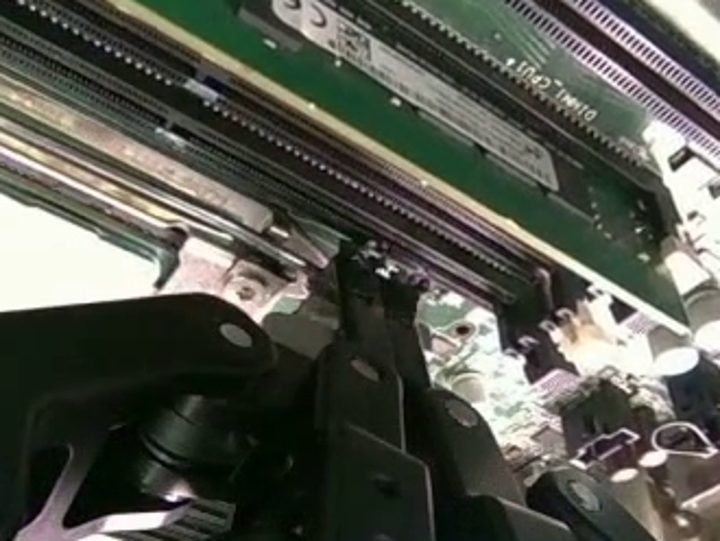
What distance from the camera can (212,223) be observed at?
0.150 metres

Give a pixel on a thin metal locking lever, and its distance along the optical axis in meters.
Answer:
(5, 110), 0.132 meters

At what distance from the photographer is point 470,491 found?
0.348 ft

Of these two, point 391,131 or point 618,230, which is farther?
point 618,230

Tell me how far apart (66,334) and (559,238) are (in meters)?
0.064

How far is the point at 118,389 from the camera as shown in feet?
0.310

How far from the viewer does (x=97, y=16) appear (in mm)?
121

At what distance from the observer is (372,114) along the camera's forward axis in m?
0.105

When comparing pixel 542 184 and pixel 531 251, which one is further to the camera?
pixel 531 251

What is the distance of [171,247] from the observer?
0.152 metres

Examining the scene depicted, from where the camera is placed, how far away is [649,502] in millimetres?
198

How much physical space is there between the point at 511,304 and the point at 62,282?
8.2 centimetres

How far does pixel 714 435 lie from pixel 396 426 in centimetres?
8.9

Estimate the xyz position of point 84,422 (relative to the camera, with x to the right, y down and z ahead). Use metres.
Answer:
(-0.030, 0.017, 0.092)

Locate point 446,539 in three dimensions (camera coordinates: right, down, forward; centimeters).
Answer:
(1.0, 3.3, 10.4)

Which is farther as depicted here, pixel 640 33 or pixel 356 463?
pixel 640 33

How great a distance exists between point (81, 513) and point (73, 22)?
0.068 m

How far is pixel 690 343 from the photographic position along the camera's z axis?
168 millimetres
